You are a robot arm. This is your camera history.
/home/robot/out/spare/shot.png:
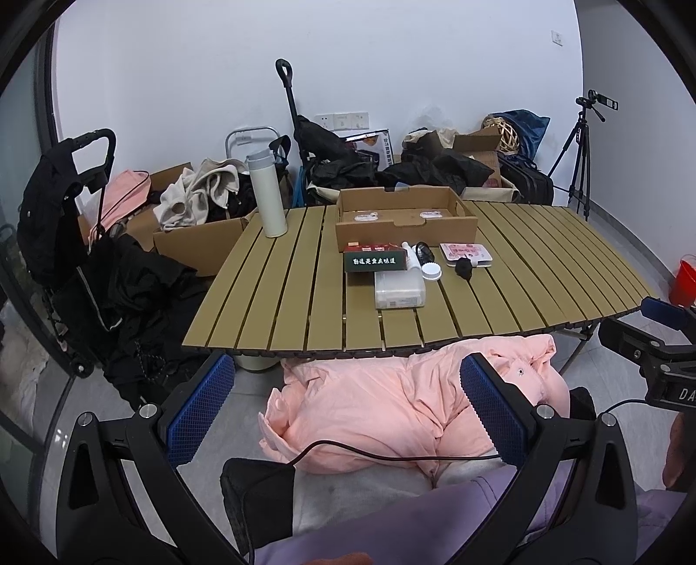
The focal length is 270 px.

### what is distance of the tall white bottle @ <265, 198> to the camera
59.6 centimetres

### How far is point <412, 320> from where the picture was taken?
41.2 centimetres

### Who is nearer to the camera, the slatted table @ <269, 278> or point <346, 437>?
point <346, 437>

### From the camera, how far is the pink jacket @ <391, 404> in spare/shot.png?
28.9 centimetres

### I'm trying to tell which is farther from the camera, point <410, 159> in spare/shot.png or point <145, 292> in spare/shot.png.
point <410, 159> in spare/shot.png

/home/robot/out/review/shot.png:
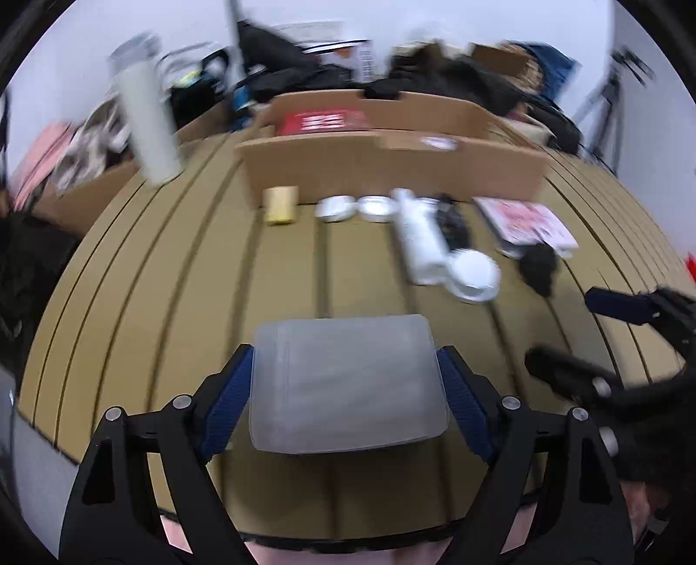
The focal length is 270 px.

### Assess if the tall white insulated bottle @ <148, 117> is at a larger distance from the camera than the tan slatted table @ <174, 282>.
yes

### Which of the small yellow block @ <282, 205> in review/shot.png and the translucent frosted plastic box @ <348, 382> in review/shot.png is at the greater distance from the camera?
the small yellow block

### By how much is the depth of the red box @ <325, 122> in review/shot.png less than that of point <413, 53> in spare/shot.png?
56.6 centimetres

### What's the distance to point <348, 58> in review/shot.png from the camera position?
63.5 centimetres

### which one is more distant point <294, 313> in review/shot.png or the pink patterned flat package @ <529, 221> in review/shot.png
the pink patterned flat package @ <529, 221> in review/shot.png

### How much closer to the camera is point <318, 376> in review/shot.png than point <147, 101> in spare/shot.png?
81.5 centimetres

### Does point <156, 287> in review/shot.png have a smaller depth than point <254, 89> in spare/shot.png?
yes

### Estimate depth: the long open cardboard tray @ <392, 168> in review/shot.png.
21.3 centimetres

